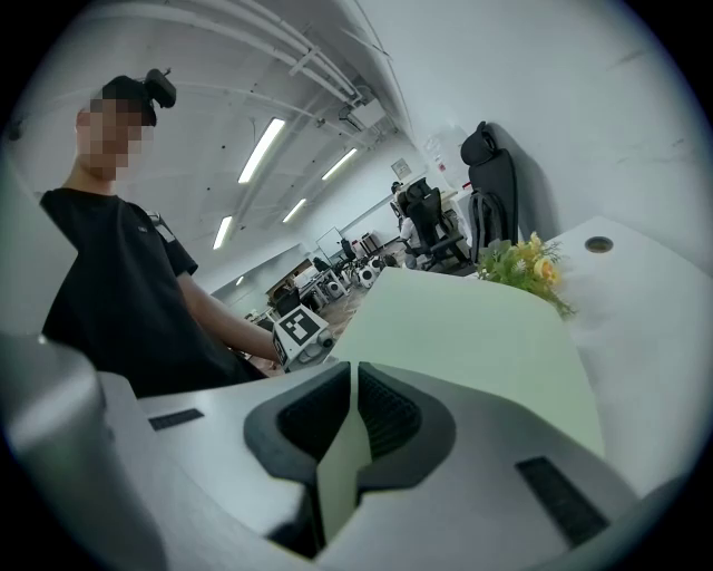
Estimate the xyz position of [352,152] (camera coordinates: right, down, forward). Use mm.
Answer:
(-153, -3246, 3675)

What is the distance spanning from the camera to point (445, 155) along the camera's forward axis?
3.075ft

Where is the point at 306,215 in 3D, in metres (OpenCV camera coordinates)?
(-1.785, -2.218, 5.469)

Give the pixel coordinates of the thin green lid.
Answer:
[469, 346]

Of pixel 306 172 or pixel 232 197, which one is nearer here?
pixel 232 197

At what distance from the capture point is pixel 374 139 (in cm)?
405.1

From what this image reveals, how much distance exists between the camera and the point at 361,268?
3317 mm

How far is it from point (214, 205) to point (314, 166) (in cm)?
272.9

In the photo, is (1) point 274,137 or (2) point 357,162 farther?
(2) point 357,162

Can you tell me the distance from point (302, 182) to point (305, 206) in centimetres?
110.5

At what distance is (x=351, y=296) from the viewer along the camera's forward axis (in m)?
3.508

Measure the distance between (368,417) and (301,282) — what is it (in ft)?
10.948

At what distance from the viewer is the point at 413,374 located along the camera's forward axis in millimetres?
85

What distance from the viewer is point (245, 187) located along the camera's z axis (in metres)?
3.045

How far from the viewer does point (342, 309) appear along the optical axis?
3.144 meters

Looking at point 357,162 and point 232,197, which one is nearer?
point 232,197

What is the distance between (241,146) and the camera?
202.5cm

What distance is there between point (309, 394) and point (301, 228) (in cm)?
609.0
